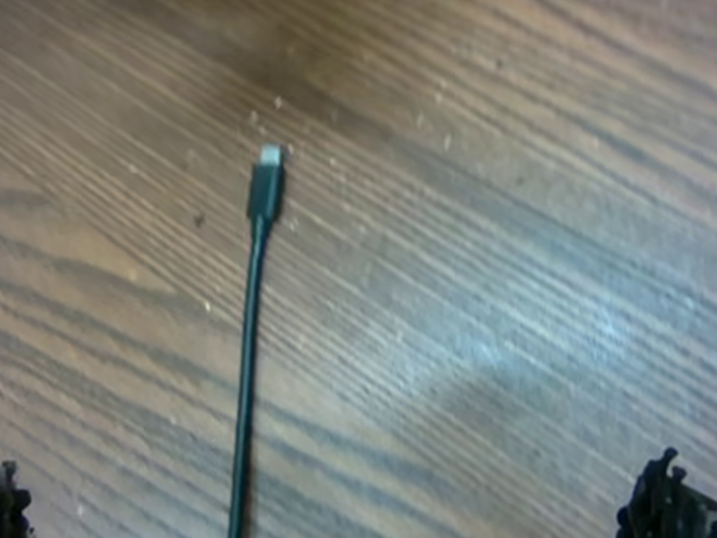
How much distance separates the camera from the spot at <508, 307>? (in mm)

208 mm.

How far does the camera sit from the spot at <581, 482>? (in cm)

19.3 cm.

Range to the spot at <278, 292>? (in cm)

22.1 cm.

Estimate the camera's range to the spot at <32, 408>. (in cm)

22.6 cm.

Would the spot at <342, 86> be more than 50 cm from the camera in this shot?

No.

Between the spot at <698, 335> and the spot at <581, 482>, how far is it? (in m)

0.058 m.

